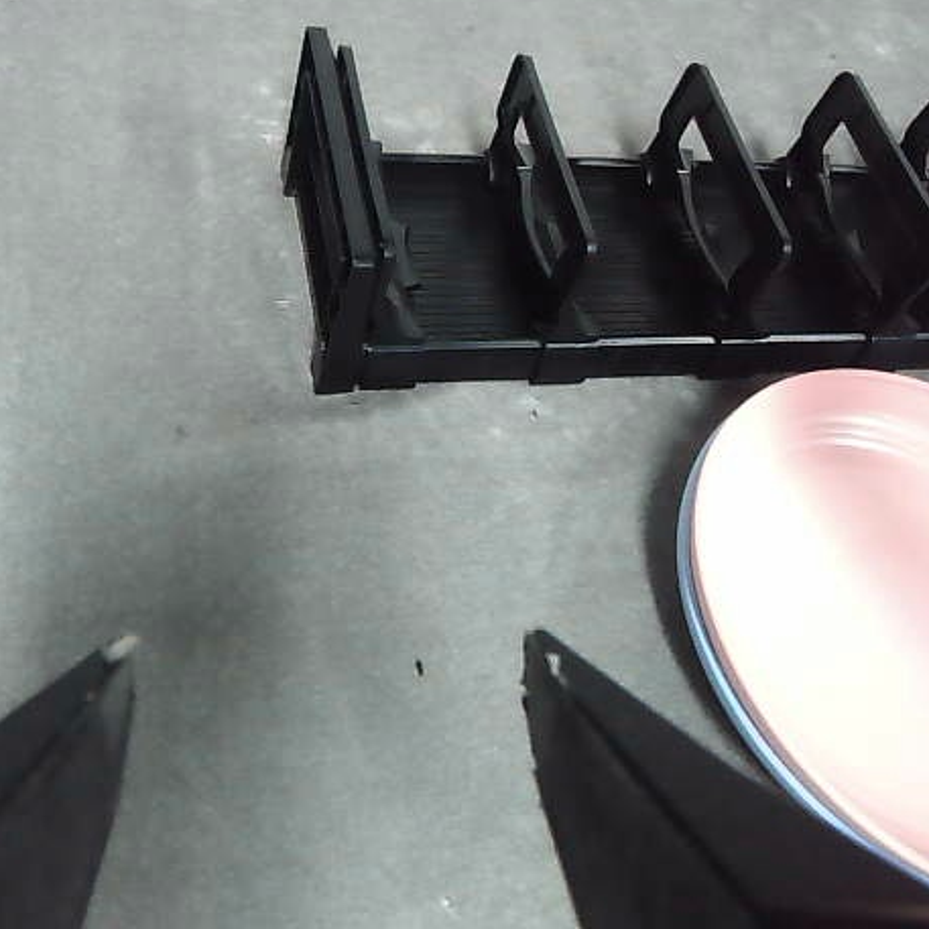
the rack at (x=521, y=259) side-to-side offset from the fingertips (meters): right: 0.084
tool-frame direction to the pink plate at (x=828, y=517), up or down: down
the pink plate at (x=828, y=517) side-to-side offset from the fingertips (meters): right: 0.204
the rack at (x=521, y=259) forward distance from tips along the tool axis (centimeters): 30.8
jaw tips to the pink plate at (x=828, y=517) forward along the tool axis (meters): 0.242
